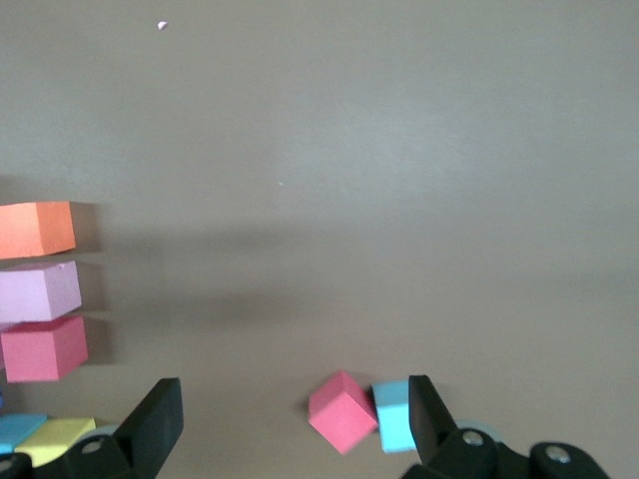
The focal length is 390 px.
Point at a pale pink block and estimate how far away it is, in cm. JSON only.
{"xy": [38, 291], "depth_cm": 43.0}
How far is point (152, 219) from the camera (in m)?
0.481
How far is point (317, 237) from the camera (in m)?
0.486
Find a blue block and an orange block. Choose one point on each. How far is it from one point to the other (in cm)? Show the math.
Blue block: at (391, 394), depth ≈ 48.8 cm
Orange block: at (34, 229), depth ≈ 41.7 cm
Difference in the image plane ≈ 45.3 cm
Depth difference = 48.8 − 41.7 = 7.1 cm
Straight-line distance = √(difference in the image plane² + depth difference²) = √(45.3² + 7.1²) = 45.9 cm
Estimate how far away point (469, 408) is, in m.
0.522
